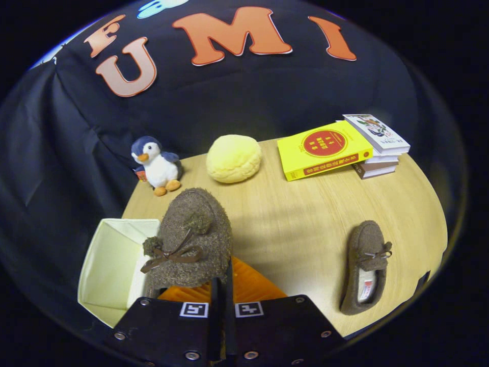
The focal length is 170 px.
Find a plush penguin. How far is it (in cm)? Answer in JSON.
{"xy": [156, 165], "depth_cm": 52.2}
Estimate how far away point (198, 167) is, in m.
0.627
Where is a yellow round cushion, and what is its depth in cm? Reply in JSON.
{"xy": [233, 158], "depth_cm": 43.3}
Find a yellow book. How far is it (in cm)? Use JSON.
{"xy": [324, 149], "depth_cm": 39.1}
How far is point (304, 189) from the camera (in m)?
0.411
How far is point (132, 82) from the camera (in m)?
0.491
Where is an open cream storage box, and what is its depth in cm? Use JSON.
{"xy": [109, 264], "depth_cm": 28.8}
